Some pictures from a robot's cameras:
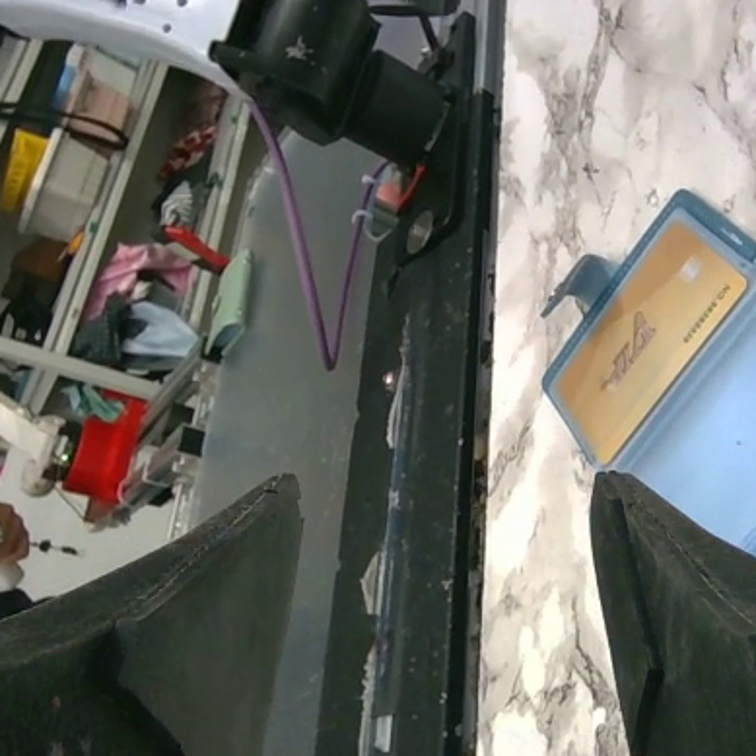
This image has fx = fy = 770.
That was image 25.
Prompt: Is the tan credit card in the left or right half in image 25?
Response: right

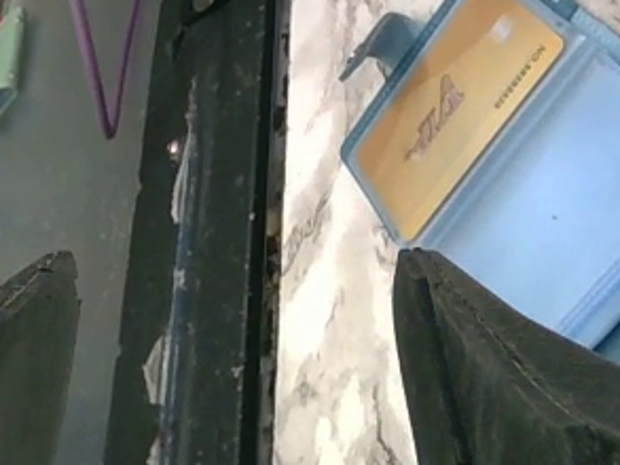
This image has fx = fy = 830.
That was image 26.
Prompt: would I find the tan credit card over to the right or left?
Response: right

